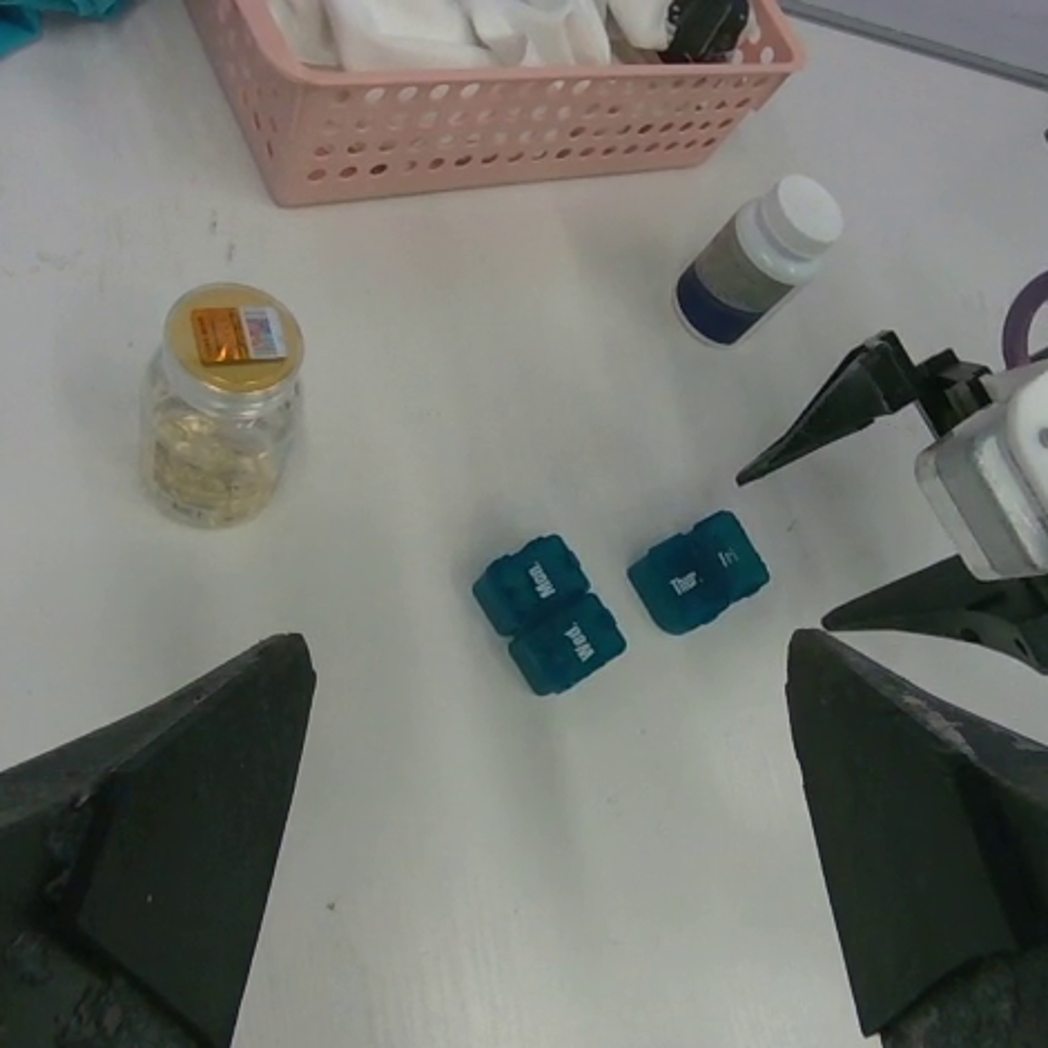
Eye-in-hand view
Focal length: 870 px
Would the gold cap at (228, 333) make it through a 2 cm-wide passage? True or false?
false
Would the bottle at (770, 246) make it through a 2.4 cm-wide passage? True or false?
false
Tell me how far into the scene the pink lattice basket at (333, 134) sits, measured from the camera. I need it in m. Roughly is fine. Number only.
0.36
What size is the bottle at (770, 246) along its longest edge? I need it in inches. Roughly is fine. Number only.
4
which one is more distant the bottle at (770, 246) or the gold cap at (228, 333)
bottle
